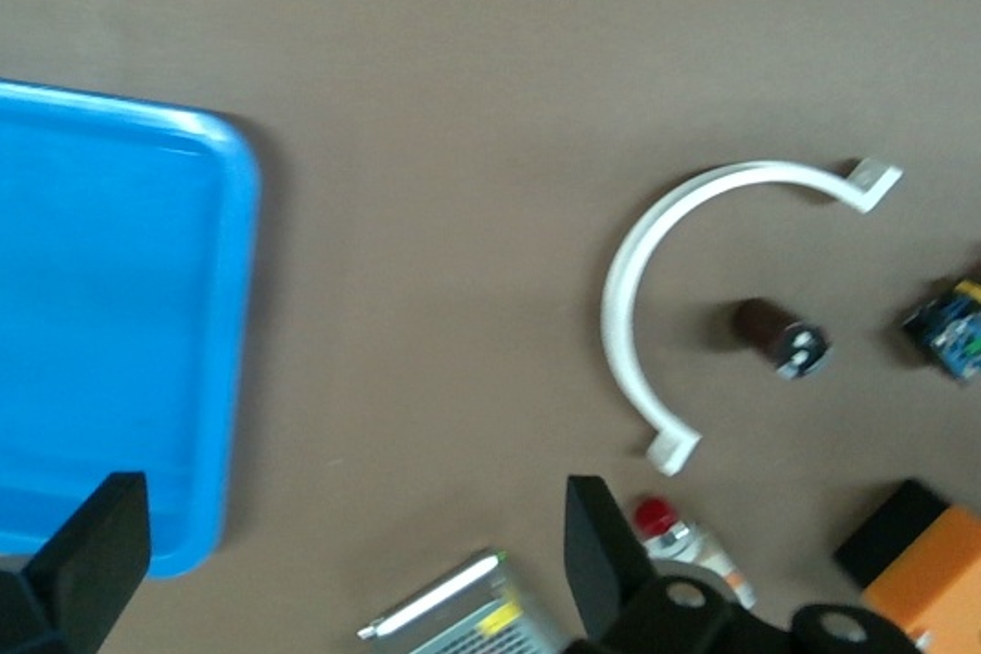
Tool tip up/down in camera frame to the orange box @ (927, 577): Down
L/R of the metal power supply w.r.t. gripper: Right
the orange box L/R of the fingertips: Right
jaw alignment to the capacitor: 197 mm right; 2 mm up
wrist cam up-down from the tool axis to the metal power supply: 174 mm down
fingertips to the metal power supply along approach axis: 216 mm
